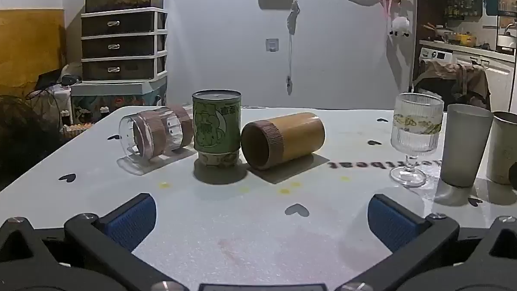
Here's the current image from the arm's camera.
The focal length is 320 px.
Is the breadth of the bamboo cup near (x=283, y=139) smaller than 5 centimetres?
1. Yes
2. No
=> 2. No
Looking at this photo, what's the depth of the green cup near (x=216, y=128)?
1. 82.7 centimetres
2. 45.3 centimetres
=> 2. 45.3 centimetres
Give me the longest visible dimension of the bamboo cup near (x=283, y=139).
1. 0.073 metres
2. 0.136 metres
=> 2. 0.136 metres
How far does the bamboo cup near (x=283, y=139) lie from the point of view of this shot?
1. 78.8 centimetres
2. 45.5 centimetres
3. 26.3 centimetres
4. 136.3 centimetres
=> 2. 45.5 centimetres
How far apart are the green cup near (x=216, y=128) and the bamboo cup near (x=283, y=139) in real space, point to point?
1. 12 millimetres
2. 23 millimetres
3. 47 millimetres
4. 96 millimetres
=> 4. 96 millimetres
